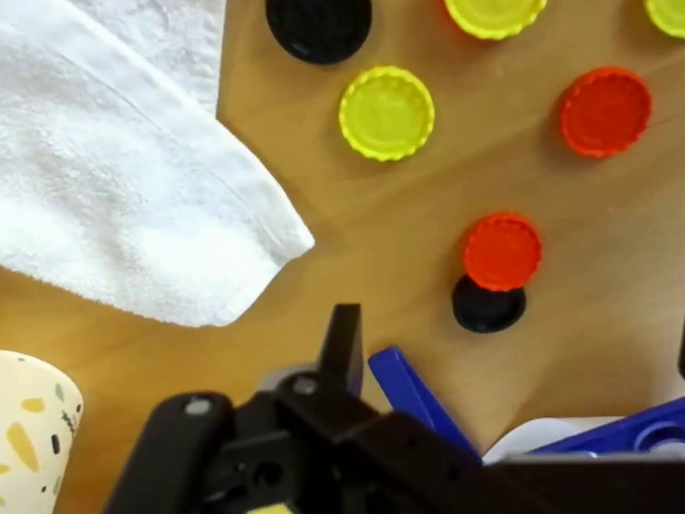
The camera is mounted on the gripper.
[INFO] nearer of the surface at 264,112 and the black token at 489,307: The surface at 264,112.
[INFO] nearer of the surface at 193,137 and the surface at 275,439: The surface at 275,439.
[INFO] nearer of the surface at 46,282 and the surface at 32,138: The surface at 32,138.
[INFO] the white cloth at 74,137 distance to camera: 202 mm.
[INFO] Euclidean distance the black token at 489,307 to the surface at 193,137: 136 mm.
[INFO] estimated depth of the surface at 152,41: 190 mm.
